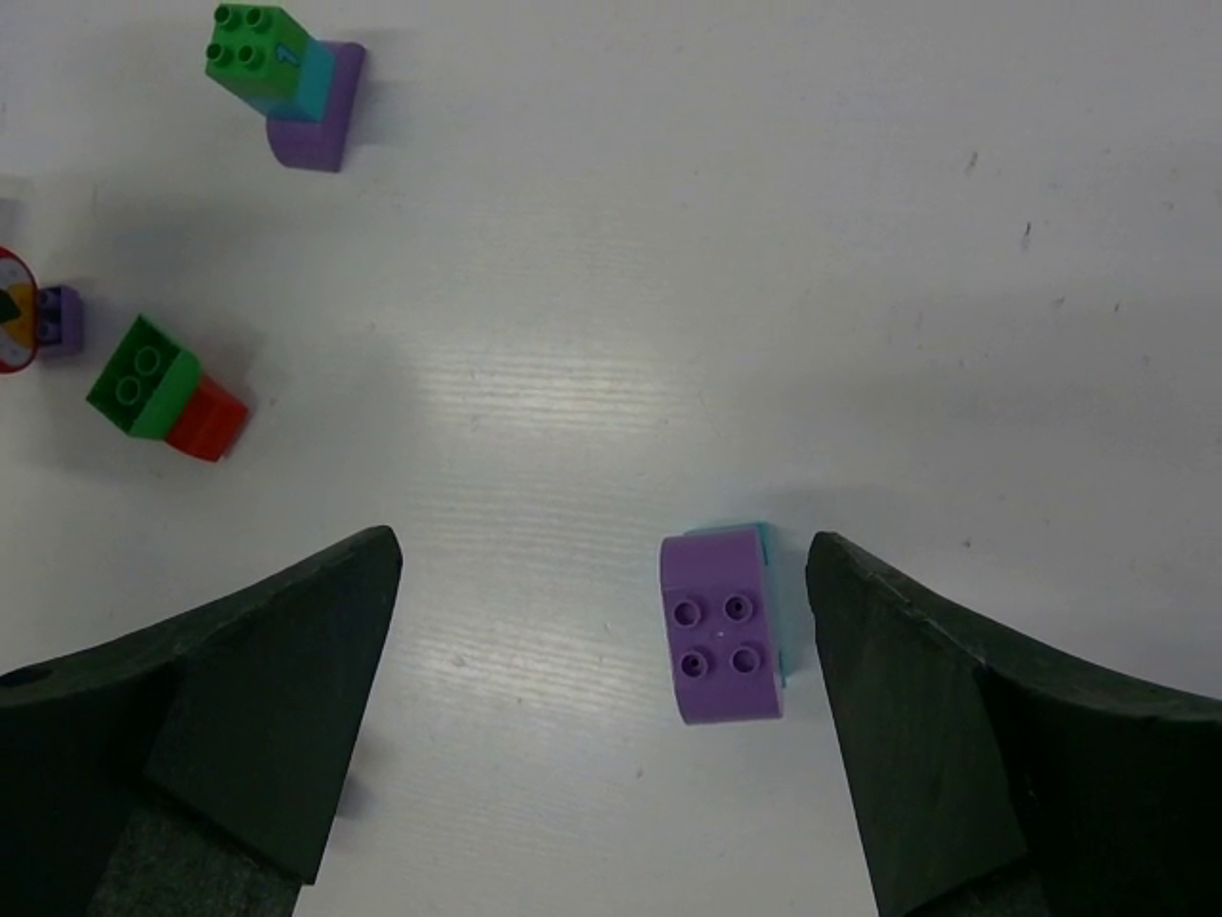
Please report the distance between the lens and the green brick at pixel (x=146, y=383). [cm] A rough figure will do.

34 centimeters.

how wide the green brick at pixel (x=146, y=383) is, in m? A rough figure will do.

0.04 meters.

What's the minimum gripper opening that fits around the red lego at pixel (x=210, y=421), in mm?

25 millimeters.

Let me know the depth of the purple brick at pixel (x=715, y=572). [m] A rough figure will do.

0.24 meters.

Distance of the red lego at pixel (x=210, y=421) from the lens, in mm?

351 millimeters.

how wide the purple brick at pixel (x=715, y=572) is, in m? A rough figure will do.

0.03 meters.

